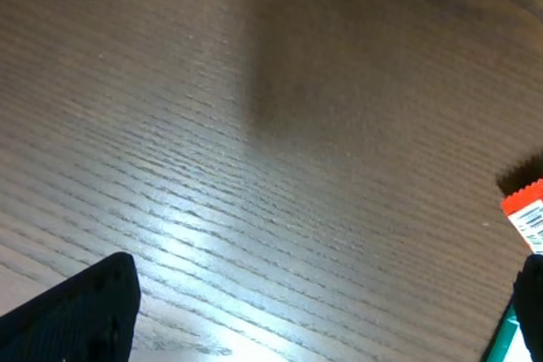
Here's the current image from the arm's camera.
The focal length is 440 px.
Query: With respect to the gripper, is the barcode at (536, 226) located on the left or on the right?
Result: right
Query: fingertips to the barcode at (536, 226), forward component along the gripper's axis only, in centimeters? Roughly is fine. Spell it out.
Result: eight centimetres
